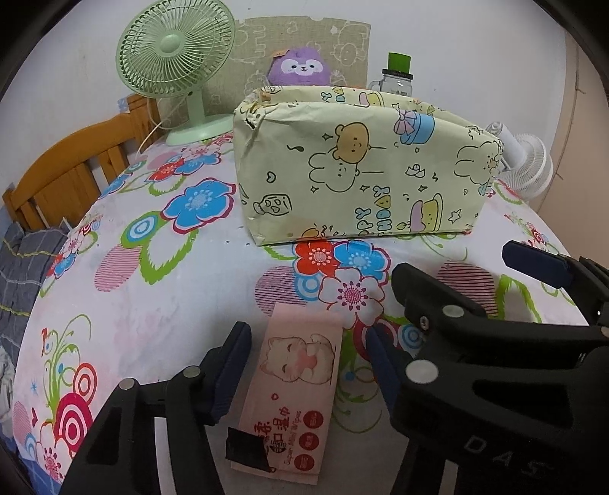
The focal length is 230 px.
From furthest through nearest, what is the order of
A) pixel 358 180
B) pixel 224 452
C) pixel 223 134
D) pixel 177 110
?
pixel 177 110, pixel 223 134, pixel 358 180, pixel 224 452

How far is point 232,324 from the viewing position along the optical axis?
5.04 inches

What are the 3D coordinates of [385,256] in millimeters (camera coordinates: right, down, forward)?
(57, -7, 165)

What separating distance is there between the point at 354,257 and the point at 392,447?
0.408 feet

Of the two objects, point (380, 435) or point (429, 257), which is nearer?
point (380, 435)

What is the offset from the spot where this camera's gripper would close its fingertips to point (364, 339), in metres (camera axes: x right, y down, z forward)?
(0.032, 0.006, -0.008)

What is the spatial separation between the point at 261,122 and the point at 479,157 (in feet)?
0.49

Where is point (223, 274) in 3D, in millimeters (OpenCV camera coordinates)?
(-57, 6, 153)

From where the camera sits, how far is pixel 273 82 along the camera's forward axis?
39.3 cm

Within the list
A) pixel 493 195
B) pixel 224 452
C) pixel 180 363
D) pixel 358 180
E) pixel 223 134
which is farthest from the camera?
pixel 223 134

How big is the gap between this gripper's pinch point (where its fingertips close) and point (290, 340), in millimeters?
19

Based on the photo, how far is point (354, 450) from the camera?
8.3 centimetres

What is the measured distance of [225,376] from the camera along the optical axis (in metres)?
0.07

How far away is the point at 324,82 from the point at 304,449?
56.1 centimetres

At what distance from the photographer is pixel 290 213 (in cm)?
14.4

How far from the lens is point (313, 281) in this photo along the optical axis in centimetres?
14.9

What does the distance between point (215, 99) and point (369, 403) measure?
2.171 ft

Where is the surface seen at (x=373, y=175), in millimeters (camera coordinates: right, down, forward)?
(40, -54, 129)

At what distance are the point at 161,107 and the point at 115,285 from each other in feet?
1.84

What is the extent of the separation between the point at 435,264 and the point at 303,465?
15.8 centimetres

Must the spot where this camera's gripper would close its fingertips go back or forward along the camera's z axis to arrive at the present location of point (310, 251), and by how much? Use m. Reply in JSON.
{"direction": "forward", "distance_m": 0.037}

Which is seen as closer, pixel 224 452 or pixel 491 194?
pixel 224 452

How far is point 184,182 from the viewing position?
249 mm

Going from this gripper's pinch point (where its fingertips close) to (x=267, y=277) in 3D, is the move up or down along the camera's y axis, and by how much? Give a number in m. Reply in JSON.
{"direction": "up", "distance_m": 0.027}

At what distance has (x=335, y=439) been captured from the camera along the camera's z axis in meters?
0.09

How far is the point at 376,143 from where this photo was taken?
0.369 ft

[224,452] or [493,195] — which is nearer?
[224,452]
